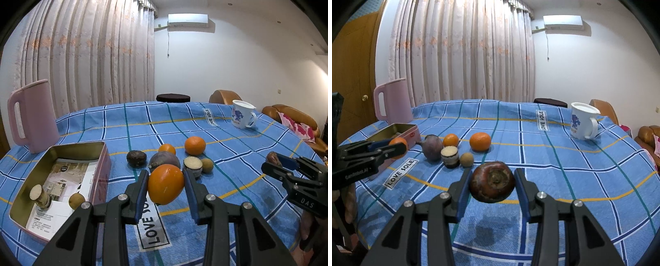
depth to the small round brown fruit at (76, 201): 0.12 m
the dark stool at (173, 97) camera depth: 2.07 m
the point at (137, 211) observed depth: 0.07 m
